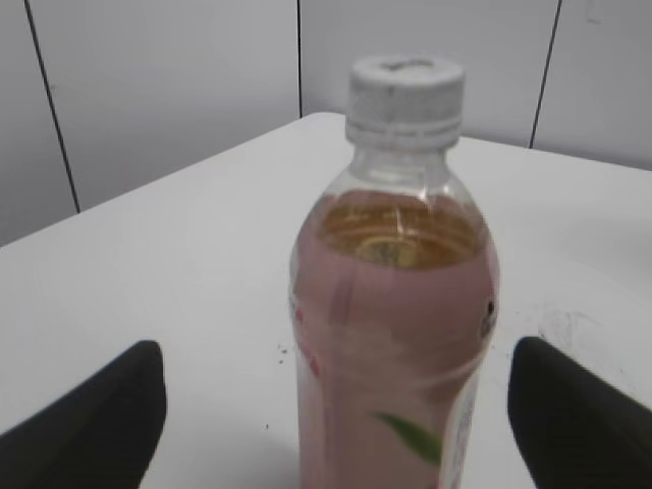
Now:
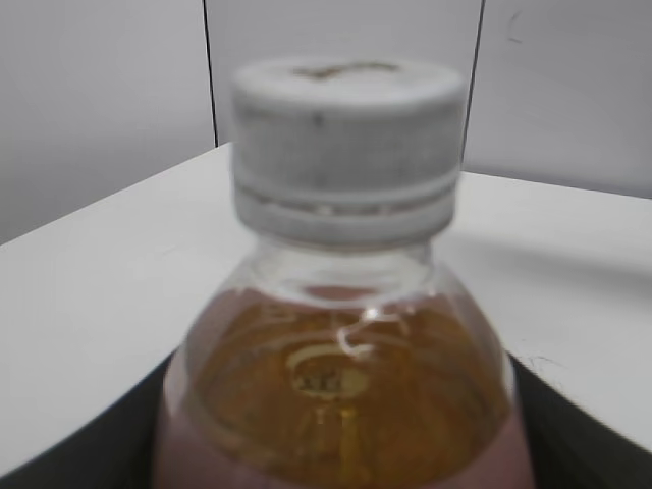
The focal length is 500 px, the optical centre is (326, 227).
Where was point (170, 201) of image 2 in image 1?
[261, 162]
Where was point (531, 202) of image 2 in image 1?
[595, 181]
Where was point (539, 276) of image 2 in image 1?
[589, 247]
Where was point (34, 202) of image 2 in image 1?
[149, 157]
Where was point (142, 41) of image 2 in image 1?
[242, 19]
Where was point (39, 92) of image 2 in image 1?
[158, 63]
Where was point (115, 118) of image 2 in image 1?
[216, 88]
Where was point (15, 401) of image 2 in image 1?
[149, 303]
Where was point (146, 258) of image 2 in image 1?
[241, 208]
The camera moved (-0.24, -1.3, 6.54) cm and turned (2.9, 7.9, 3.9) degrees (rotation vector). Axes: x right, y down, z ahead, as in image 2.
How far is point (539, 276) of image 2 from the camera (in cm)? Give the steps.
Same point in image 1: (589, 247)
Lens distortion: small
With the camera's turn undone = (589, 247) rotated by (-2.9, -7.9, -3.9) degrees = (508, 256)
Disparity in x = 508 - 539 = -31 px
Pixels from centre = 508 - 326 = 182 px
Depth = (focal length * move right - pixels from centre * move ahead) / disparity = (500 * (-0.24) - 182 * 6.54) / (-31) = (-120 - 1190.28) / (-31) = -1310.28 / (-31) = 42.3 cm
